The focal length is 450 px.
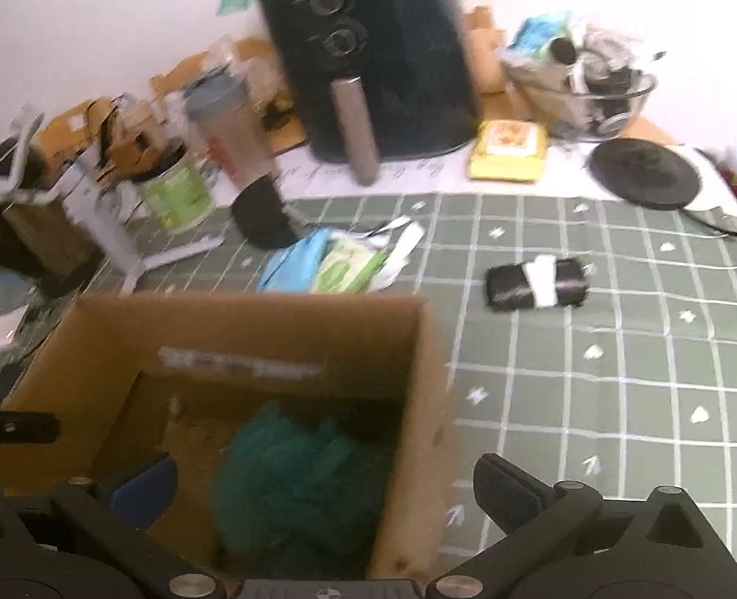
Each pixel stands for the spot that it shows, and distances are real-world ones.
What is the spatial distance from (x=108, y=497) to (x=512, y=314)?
0.367m

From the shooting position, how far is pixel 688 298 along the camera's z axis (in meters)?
0.358

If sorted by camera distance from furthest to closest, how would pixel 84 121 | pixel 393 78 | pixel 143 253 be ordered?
pixel 84 121 > pixel 143 253 > pixel 393 78

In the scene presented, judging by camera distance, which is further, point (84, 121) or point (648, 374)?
point (84, 121)

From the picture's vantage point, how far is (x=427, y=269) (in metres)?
0.459

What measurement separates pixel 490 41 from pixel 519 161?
326mm

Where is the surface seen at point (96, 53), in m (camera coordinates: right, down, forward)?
(-0.731, -0.719, 0.976)

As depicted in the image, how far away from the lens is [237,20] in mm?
856

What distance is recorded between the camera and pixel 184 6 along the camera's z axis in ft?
2.777

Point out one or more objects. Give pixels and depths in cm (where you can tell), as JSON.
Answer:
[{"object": "black roll", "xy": [536, 287], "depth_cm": 37.5}, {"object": "box", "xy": [272, 320], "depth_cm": 24.8}, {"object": "teal sponge", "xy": [296, 485]}, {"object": "glass bowl", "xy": [584, 89]}]

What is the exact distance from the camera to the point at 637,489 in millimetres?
265

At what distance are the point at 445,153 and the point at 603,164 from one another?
213 mm

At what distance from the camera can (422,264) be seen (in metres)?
0.464

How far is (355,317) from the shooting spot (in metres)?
0.229

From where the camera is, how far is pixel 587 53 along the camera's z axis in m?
0.489

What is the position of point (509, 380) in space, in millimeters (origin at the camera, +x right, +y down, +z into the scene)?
(114, 63, 351)

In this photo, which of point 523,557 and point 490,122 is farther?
point 490,122

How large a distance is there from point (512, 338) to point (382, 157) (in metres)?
0.339
